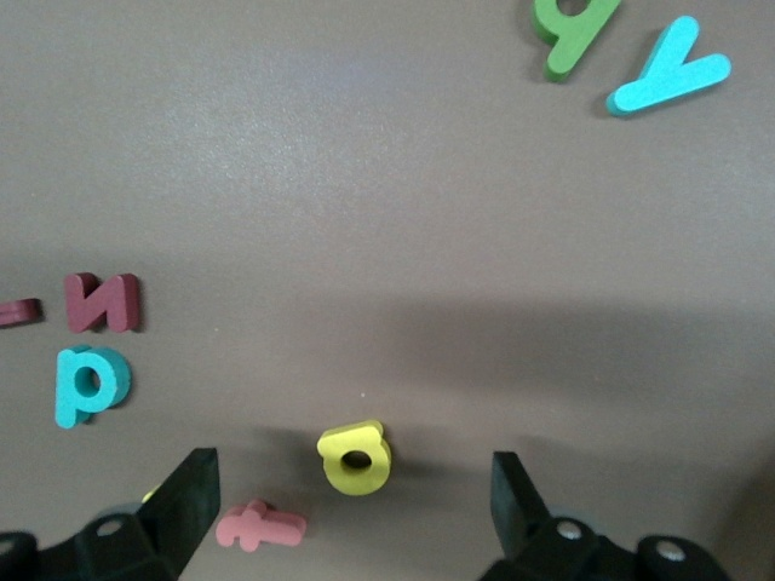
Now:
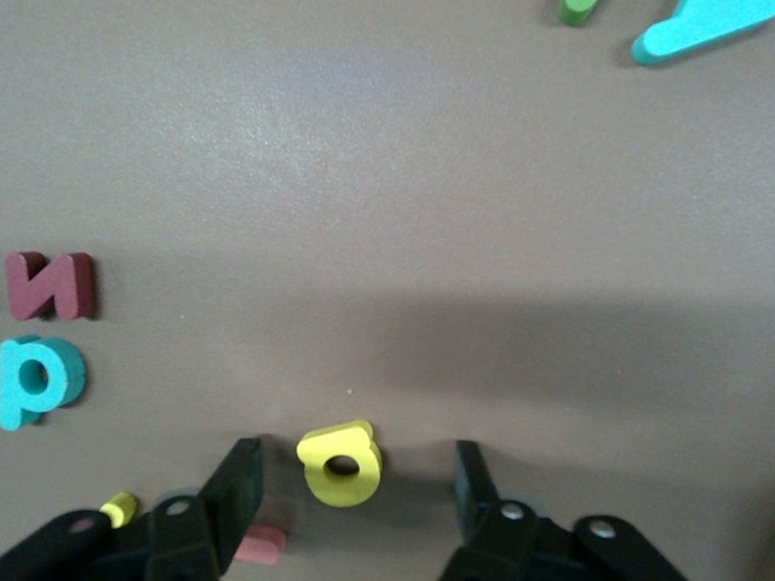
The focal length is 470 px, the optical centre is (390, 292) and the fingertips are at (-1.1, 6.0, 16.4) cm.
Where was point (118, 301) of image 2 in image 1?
[159, 316]
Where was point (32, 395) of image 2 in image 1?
[85, 397]
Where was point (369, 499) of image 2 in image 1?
[381, 488]
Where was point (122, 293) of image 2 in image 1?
[164, 309]
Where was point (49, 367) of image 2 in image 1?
[100, 373]
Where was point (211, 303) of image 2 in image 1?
[241, 317]
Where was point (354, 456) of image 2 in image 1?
[367, 451]
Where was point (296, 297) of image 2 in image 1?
[316, 312]
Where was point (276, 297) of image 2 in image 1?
[299, 311]
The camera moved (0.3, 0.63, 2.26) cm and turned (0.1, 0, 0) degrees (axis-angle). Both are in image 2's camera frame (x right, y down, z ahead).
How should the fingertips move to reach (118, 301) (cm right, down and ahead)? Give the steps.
Same point in image 1: (159, 316)
Lens distortion: small
Without the rotation = (159, 316) rotated by (-0.1, 0, 0) degrees = (159, 317)
Parallax in x = 159 − 118 = 41 px
Pixels from centre = 159 − 390 = -231 px
Depth = (focal length × move right − pixels from centre × move ahead) ÷ parallax = (470 × 0.3 − (-231) × 2.26) ÷ 41 = (141 − (-522.06)) ÷ 41 = 663.06 ÷ 41 = 16.2 cm
Right of the camera = (x − centre x) × depth ÷ focal length = (118 − 390) × 16.2 ÷ 470 = -9.4 cm
Down from the camera = (y − centre y) × depth ÷ focal length = (301 − 292) × 16.2 ÷ 470 = 0.3 cm
From the fingertips = (right, down, depth) − fingertips = (-9.4, 0.3, 16.2) − (-1.1, 6.0, 16.4) = (-8.3, -5.7, -0.2) cm
Would the fingertips close on that exact spot? no
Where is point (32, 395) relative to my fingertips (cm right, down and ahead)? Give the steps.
Same point in image 1: (85, 397)
Lens distortion: small
Without the rotation = (85, 397) rotated by (-0.1, 0, 0) degrees = (85, 398)
Parallax in x = 85 − 32 = 53 px
Pixels from centre = 85 − 390 = -305 px
Depth = (focal length × move right − pixels from centre × move ahead) ÷ parallax = (470 × 0.3 − (-305) × 2.26) ÷ 53 = (141 − (-689.3)) ÷ 53 = 830.3 ÷ 53 = 15.7 cm
Right of the camera ≈ -12.1 cm
Down from the camera ≈ 3.5 cm
From the fingertips = (right, down, depth) − fingertips = (-12.1, 3.5, 15.7) − (-1.1, 6.0, 16.4) = (-11.0, -2.5, -0.7) cm
Would the fingertips close on that exact spot? no
